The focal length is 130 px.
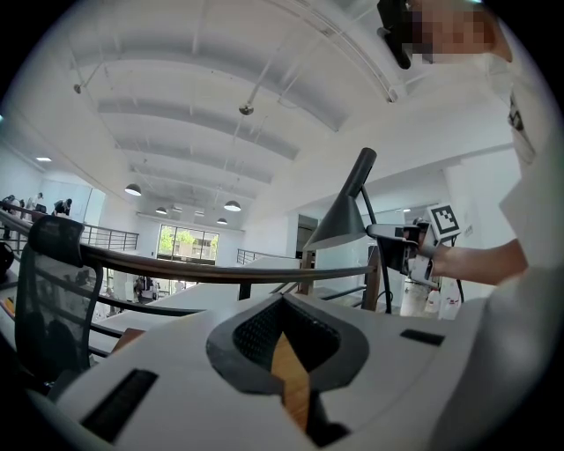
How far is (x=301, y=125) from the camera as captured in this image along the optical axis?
2486 millimetres

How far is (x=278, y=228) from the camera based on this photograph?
4282mm

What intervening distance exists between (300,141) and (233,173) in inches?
97.58

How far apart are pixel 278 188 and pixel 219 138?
2215mm

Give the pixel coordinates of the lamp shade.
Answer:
[339, 224]

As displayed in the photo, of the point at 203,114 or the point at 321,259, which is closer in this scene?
the point at 203,114

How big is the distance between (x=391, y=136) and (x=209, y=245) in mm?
7754

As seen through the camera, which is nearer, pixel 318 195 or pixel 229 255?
pixel 318 195

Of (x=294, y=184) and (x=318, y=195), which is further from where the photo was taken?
(x=294, y=184)

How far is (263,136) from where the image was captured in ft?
9.680

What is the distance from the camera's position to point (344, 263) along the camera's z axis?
12.712 feet

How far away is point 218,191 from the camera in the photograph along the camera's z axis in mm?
5073

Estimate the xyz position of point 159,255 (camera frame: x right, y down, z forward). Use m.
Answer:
(-6.174, 1.450, 5.288)

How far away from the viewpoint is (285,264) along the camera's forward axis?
266.3 cm

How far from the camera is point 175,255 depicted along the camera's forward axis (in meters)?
5.624

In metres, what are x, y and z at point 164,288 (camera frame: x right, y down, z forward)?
(-6.485, 3.438, 5.542)

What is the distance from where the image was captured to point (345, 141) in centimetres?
212.3

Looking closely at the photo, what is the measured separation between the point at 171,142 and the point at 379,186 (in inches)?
206.59
